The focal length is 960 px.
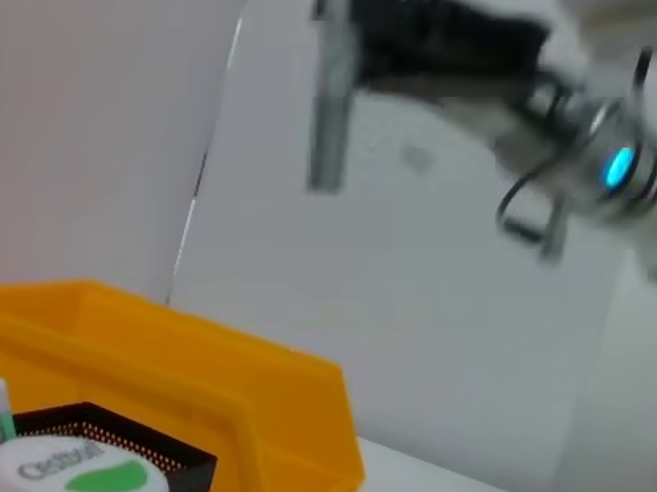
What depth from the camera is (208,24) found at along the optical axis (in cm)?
89.0

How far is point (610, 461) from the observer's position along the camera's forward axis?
2.748 metres

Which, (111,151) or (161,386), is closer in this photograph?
(161,386)

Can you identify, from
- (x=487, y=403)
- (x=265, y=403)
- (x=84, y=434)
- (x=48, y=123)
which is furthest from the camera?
(x=487, y=403)

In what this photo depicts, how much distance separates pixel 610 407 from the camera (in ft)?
9.009

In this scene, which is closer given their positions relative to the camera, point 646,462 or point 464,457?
point 464,457

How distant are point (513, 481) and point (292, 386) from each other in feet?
1.224

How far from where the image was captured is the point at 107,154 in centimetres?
79.3

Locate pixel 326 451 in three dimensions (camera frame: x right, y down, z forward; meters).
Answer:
(-0.002, 0.125, 0.586)

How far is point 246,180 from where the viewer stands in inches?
37.12

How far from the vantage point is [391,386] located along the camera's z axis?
0.908 metres

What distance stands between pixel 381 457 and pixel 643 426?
2100 millimetres

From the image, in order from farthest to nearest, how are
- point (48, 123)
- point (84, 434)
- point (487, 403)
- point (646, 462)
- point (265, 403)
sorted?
point (646, 462) → point (487, 403) → point (48, 123) → point (265, 403) → point (84, 434)

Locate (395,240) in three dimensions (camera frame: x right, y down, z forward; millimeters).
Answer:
(63, -5, 903)

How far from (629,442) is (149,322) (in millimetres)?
2390

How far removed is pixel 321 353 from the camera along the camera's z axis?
925 millimetres

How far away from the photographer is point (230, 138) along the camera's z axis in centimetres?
94.6

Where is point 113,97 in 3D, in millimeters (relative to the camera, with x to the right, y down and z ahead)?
(-169, -117, 781)

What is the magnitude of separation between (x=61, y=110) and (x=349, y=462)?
339mm

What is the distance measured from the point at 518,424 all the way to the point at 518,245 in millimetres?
166

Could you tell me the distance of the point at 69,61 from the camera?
715 millimetres

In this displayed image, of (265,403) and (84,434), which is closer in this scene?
(84,434)

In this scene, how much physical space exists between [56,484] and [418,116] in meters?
0.762
